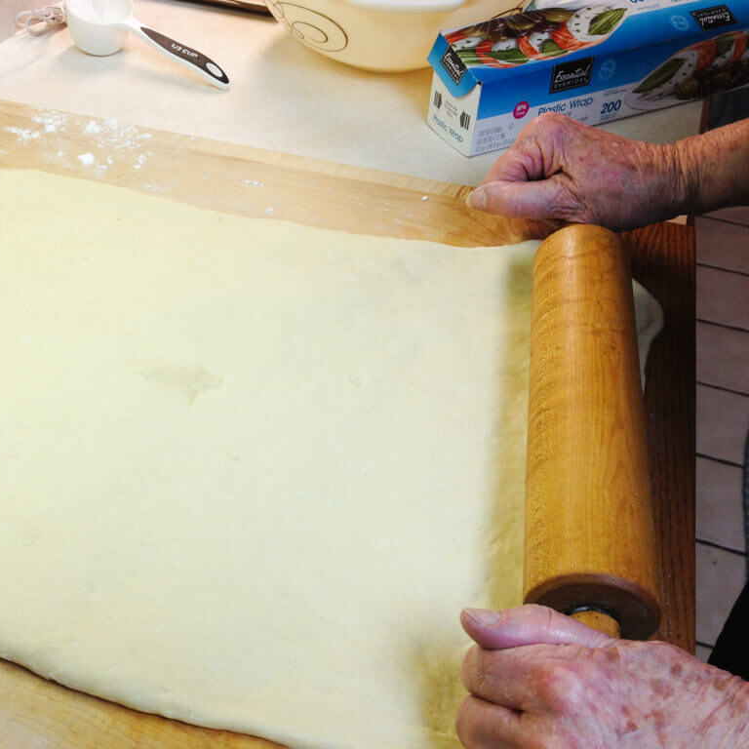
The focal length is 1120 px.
What is the maximum extent of the black cup handle seen at (187, 57)?
=> 9.1 cm
Tell me the width of the black cup handle seen at (187, 57) in the real world.
=> 1.6 cm
What's the actual width across the wooden rolling pin seen at (589, 442)?
=> 6.3 cm
What's the spatial distance between the wooden rolling pin seen at (589, 442) and the black cup handle seen at (187, 57)?
=> 53.7 cm
Camera-to-black cup handle seen at (187, 57) range?
=> 97.7 cm
